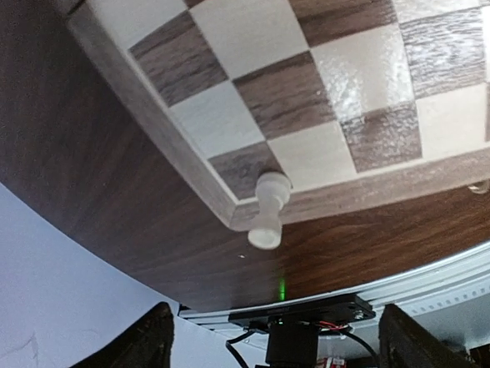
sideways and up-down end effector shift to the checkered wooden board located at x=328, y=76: 0.7 inches right and 3.2 inches up
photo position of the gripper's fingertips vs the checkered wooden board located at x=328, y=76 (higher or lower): lower
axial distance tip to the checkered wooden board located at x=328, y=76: 1.4 inches
